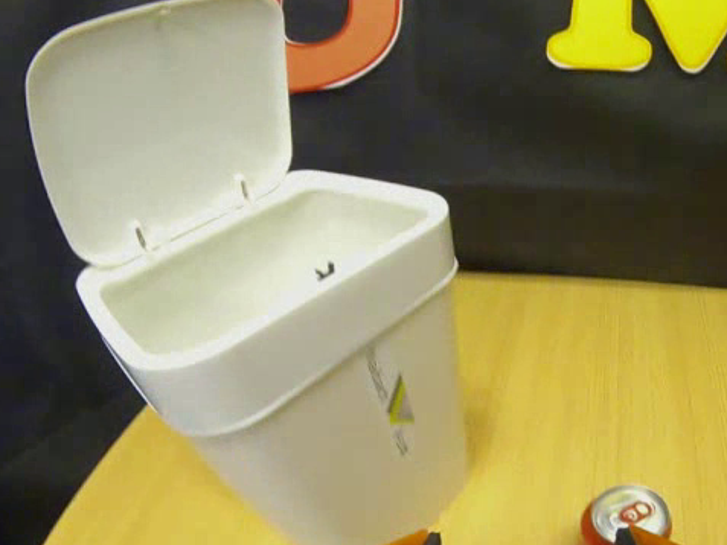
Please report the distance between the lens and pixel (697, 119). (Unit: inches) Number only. 16.0
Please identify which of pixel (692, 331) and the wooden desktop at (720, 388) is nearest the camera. wooden desktop at (720, 388)
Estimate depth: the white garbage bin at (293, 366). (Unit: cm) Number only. 21.8
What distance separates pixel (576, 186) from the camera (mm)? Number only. 512
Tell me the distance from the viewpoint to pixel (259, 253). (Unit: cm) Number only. 37.8
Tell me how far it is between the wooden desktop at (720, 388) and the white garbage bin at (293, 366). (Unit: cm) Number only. 45.2
